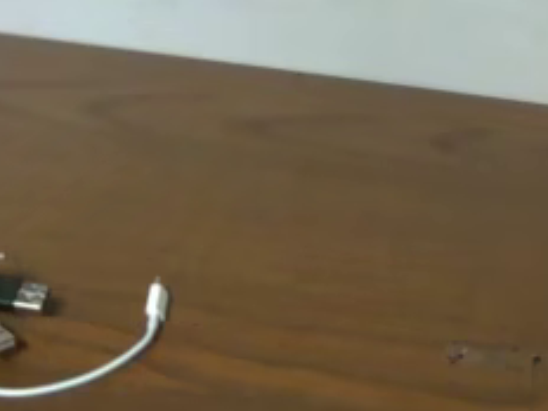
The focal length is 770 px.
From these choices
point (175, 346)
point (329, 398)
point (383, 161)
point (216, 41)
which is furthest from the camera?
point (216, 41)

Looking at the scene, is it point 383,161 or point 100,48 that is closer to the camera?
point 383,161

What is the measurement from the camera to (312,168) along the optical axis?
19.34 inches

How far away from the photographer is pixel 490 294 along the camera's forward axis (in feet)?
1.257

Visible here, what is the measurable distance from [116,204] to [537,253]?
0.780 feet

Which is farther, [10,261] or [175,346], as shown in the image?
[10,261]

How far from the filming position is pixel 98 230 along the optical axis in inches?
17.04

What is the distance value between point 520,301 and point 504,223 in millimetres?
73

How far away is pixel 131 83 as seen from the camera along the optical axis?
23.28 inches

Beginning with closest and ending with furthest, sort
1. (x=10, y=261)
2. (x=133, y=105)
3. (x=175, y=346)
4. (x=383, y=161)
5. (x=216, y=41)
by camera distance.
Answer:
(x=175, y=346) → (x=10, y=261) → (x=383, y=161) → (x=133, y=105) → (x=216, y=41)

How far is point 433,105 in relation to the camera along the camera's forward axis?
57.6 cm

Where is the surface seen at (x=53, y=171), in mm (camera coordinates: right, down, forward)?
(-126, -20, 483)

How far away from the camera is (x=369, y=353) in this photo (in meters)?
0.349

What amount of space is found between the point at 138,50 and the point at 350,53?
0.171m

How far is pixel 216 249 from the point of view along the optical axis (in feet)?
1.371

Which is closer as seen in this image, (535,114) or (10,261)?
(10,261)

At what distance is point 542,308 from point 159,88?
0.332 meters

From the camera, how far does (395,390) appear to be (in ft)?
1.077

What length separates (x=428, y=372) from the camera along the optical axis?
33.8 centimetres

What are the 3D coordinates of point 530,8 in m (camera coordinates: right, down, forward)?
(0.192, -0.149, 0.553)

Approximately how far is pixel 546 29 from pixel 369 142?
0.172 meters

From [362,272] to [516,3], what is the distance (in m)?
0.278

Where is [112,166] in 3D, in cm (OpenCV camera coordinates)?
(-9.4, -2.3, 49.0)
